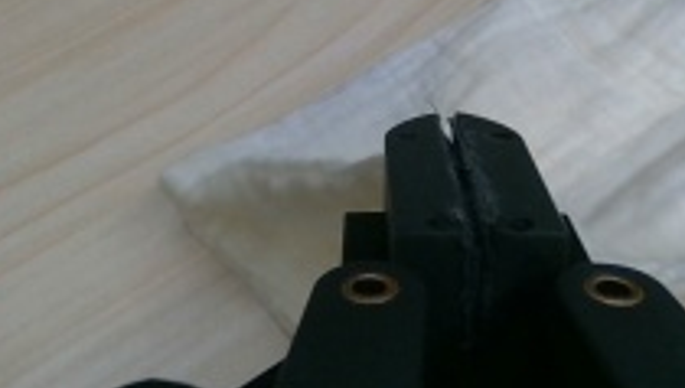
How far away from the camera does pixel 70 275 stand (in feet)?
0.646

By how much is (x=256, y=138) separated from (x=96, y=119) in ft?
0.186

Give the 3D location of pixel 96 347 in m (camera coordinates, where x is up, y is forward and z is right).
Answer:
(-0.039, 0.187, -0.062)

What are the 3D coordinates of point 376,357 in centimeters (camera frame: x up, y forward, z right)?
(-1.4, 6.4, 0.3)

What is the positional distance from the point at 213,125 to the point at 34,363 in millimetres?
81

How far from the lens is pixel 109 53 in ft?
0.769

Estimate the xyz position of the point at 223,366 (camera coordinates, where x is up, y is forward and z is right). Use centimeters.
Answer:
(-4.3, 18.4, -3.0)

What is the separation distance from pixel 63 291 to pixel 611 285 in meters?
0.160

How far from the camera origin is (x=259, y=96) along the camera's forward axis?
0.225 m

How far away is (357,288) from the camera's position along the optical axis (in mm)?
77

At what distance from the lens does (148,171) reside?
0.697 feet

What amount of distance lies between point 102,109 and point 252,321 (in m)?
0.086

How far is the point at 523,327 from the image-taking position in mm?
80

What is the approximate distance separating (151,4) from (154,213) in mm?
82

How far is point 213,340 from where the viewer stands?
0.187 meters

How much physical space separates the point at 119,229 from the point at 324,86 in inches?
2.99

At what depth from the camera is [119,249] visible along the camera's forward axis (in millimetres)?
200

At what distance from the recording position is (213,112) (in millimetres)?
222
